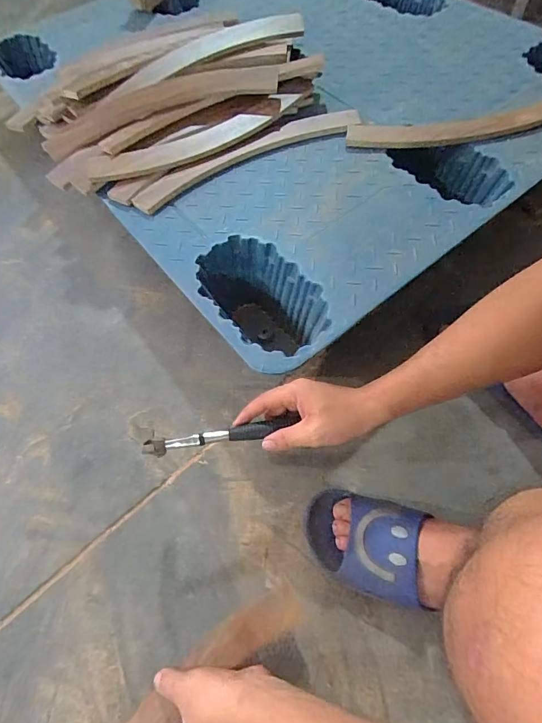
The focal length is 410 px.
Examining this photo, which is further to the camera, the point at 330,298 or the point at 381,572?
the point at 330,298

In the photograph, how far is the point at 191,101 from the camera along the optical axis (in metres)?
0.73

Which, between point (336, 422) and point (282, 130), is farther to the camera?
point (282, 130)

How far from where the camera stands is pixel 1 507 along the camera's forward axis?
0.62 m

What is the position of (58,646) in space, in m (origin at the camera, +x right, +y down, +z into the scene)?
(-0.272, 0.362, 0.547)

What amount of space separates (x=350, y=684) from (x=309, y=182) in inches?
28.34

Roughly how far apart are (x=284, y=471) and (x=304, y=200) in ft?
1.45

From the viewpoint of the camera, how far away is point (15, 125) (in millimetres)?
818

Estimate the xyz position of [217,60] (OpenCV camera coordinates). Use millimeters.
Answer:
(-105, -590, 770)

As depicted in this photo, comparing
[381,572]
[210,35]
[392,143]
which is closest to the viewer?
[381,572]

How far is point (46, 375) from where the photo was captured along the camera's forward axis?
0.72 m

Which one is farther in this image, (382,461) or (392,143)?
(392,143)

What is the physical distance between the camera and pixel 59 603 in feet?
1.86

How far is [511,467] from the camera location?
2.025ft

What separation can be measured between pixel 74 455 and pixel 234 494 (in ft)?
0.86

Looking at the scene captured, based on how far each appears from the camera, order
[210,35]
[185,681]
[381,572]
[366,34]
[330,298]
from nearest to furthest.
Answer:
[185,681], [381,572], [330,298], [210,35], [366,34]

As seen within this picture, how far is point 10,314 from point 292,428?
60.7 cm

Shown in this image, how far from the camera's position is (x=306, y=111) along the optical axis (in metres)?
0.77

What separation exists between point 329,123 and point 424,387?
565mm

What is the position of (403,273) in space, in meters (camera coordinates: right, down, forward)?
(0.195, -0.132, 0.602)

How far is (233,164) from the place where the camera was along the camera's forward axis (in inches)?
28.78

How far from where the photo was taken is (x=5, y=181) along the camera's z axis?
93.5 cm

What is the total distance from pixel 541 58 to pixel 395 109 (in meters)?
0.36
